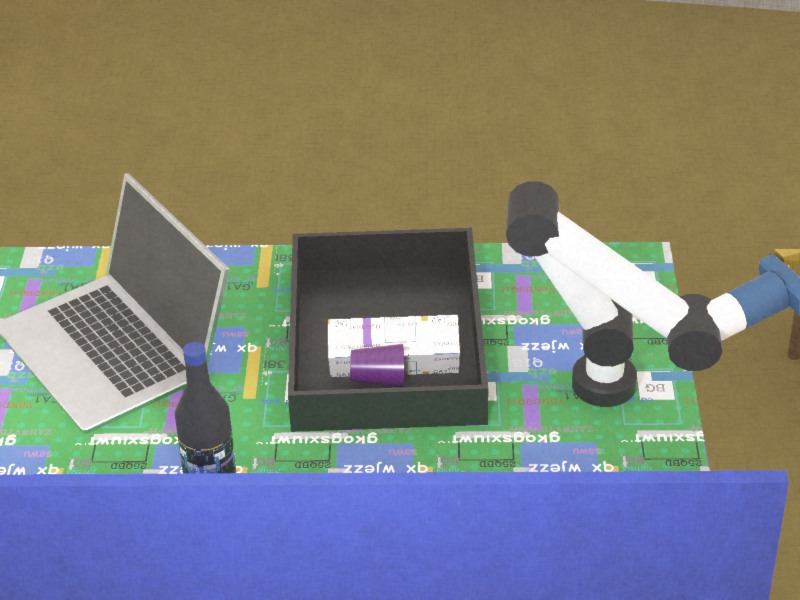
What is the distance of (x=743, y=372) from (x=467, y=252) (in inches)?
41.25

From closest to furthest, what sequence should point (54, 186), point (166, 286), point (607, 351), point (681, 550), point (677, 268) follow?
point (681, 550) < point (607, 351) < point (166, 286) < point (677, 268) < point (54, 186)

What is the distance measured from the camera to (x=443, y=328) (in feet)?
8.875

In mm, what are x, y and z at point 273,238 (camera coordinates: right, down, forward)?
(-299, -145, 4116)

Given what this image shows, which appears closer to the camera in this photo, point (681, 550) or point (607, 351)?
point (681, 550)

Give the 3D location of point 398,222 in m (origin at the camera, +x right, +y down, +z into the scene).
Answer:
(-0.004, -0.185, 4.155)

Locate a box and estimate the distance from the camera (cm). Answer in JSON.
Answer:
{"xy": [415, 334], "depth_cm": 270.0}

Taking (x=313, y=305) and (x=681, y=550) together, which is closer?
(x=681, y=550)

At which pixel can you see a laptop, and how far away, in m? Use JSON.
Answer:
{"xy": [125, 318], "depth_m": 2.846}

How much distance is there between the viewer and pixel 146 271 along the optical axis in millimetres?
2828

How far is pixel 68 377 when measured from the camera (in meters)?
2.737

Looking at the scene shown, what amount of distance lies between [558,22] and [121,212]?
227.5 centimetres

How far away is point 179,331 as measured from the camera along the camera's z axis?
109.08 inches

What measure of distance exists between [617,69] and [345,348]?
219.6cm

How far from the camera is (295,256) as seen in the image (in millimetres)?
2862

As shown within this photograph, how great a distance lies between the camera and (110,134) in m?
4.471

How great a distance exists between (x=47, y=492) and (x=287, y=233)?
211.1 cm

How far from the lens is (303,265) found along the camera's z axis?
294.2 cm

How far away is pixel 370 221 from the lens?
416.0cm
